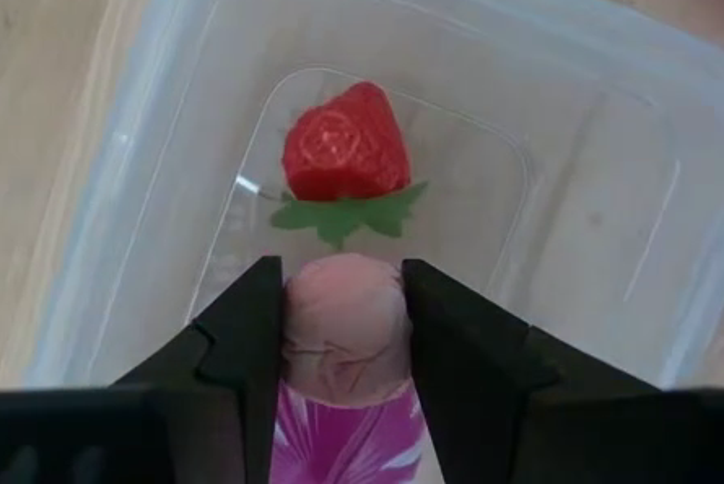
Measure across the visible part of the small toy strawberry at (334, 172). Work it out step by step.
Physical size ~ 3.2 cm
Opposite edges: (307, 111), (359, 227)
Size in pixels = sqrt((359 - 307)**2 + (227 - 111)**2) = 127 px
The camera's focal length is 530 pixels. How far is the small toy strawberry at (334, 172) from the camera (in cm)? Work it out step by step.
Depth = focal length * physical size / size in pixels = 530 * 3.2 / 127 = 13.4 cm
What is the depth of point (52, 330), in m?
0.159
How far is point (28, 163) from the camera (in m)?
0.154
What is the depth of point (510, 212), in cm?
15.0
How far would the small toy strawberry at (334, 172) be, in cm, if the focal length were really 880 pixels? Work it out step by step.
Depth = focal length * physical size / size in pixels = 880 * 3.2 / 127 = 22.2 cm
